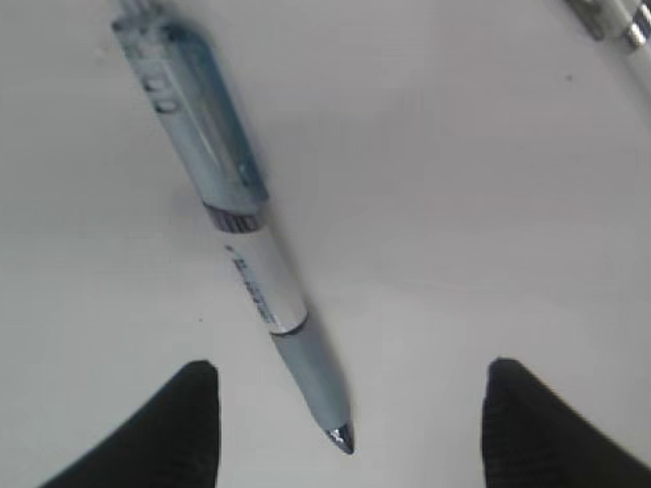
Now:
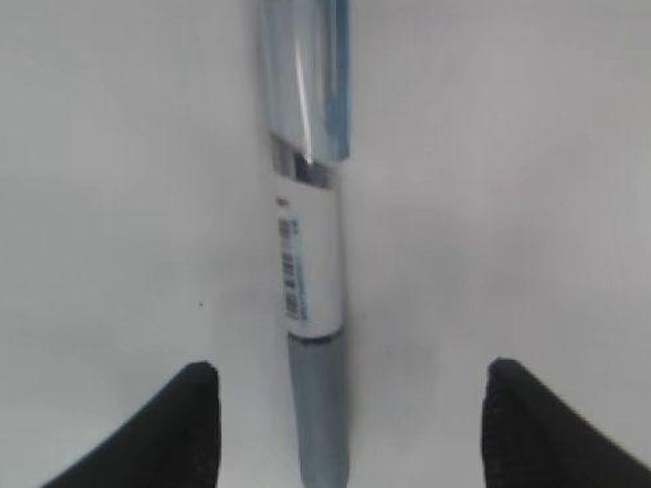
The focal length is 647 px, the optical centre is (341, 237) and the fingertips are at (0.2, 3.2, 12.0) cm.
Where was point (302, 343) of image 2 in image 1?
[281, 336]
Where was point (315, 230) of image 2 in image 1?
[260, 260]
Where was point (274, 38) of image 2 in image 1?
[179, 139]
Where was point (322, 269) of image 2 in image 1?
[276, 286]
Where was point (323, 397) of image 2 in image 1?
[310, 367]
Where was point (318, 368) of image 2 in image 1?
[300, 349]
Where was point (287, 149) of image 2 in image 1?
[218, 212]
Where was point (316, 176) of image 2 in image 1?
[247, 221]
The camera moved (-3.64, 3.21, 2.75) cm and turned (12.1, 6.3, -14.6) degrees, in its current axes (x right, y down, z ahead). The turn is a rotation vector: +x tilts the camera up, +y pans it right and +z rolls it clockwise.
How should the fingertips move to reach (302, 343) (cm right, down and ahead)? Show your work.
Match in image 1: (281, 336)
Lens distortion: small
Without the rotation = (281, 336) rotated by (-12.1, -6.3, 14.6) degrees = (160, 455)
Shift in x = 160 - 302 = -142 px
Pixels from centre = 160 - 341 = -181 px
Depth = (focal length * move right - pixels from centre * move ahead) / shift = (647 * (-3.64) - (-181) * 2.75) / (-142) = (-2355.08 - (-497.75)) / (-142) = -1857.33 / (-142) = 13.1 cm
Right of the camera = (x - centre x) * depth / focal length = (302 - 341) * 13.1 / 647 = -0.8 cm
Down from the camera = (y - centre y) * depth / focal length = (343 - 237) * 13.1 / 647 = 2.1 cm
From the fingertips = (right, down, depth) - fingertips = (-0.8, 2.1, 13.1) - (0.2, 3.2, 12.0) = (-1.0, -1.1, 1.1) cm
Between the fingers? maybe
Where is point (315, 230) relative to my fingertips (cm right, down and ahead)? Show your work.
Match in image 1: (260, 260)
Lens distortion: small
Without the rotation = (260, 260) rotated by (-12.1, -6.3, 14.6) degrees = (162, 369)
Shift in x = 162 - 315 = -153 px
Pixels from centre = 162 - 341 = -179 px
Depth = (focal length * move right - pixels from centre * move ahead) / shift = (647 * (-3.64) - (-179) * 2.75) / (-153) = (-2355.08 - (-492.25)) / (-153) = -1862.83 / (-153) = 12.2 cm
Right of the camera = (x - centre x) * depth / focal length = (315 - 341) * 12.2 / 647 = -0.5 cm
Down from the camera = (y - centre y) * depth / focal length = (230 - 237) * 12.2 / 647 = -0.1 cm
From the fingertips = (right, down, depth) - fingertips = (-0.5, -0.1, 12.2) - (0.2, 3.2, 12.0) = (-0.7, -3.3, 0.2) cm
Between the fingers? no
